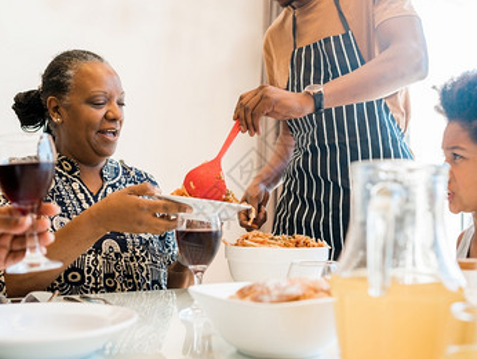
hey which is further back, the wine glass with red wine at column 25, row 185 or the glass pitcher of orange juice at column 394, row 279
the wine glass with red wine
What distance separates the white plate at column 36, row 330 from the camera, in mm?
around 1153mm
